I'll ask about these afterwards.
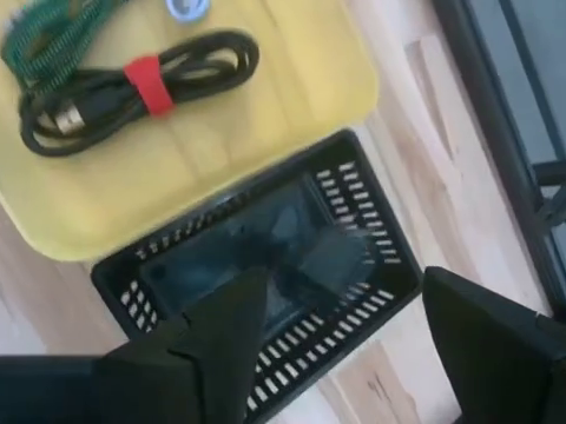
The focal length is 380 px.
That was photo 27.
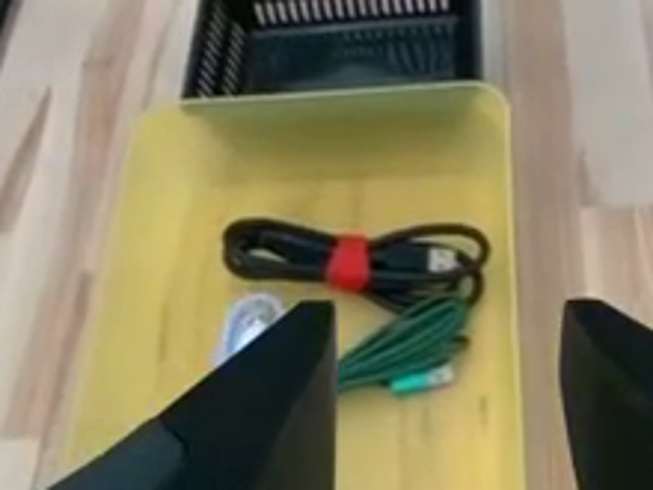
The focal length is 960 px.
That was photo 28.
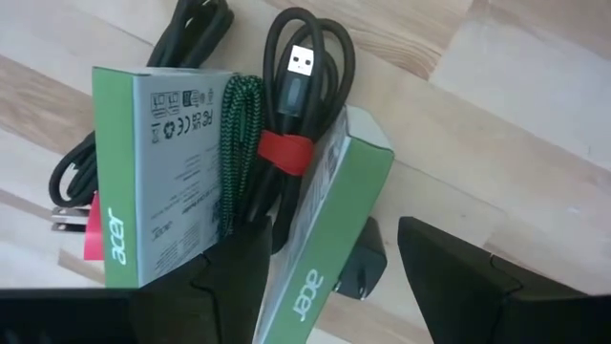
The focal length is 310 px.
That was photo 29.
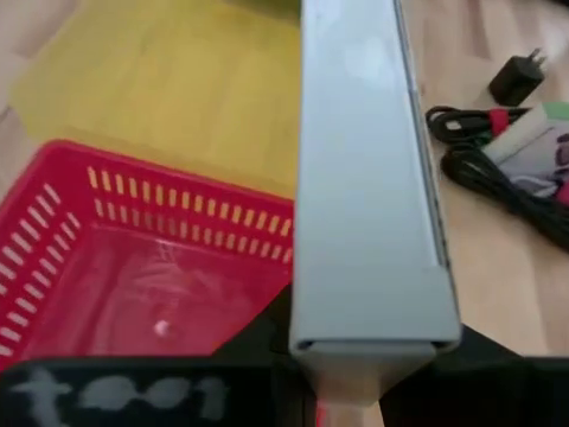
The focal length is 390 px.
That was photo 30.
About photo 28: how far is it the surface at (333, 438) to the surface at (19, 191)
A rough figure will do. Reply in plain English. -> They're about 0.49 meters apart.
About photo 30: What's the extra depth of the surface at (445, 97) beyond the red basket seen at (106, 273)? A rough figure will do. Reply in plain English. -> 0.15 meters behind.
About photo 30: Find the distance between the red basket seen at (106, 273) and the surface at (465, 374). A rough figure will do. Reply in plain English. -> Around 0.21 meters, point to point.
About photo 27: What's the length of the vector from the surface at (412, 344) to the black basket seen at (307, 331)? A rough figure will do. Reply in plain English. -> roughly 0.11 meters
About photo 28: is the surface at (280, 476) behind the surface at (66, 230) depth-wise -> No.
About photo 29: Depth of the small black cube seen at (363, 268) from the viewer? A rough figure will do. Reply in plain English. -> Its depth is about 0.16 meters.
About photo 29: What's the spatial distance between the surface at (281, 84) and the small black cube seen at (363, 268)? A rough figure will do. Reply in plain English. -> 0.10 meters
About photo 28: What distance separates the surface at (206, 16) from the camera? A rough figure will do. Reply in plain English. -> It's roughly 0.53 meters from the lens.
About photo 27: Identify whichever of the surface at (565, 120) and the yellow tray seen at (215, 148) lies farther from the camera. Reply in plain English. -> Farther: the surface at (565, 120)
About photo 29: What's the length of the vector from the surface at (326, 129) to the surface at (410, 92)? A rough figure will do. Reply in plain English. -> Best guess: 0.05 meters.
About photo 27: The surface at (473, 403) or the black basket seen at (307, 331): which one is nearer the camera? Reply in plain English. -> The surface at (473, 403), it seems.
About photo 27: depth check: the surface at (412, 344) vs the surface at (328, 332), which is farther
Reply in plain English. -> It's the surface at (412, 344).
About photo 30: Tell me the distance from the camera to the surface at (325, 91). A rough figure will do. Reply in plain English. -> Approximately 0.07 meters.
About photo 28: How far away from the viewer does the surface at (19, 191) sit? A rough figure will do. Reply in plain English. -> 0.56 meters, roughly.
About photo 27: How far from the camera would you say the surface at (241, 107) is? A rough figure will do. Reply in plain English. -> Somewhere near 0.25 meters.
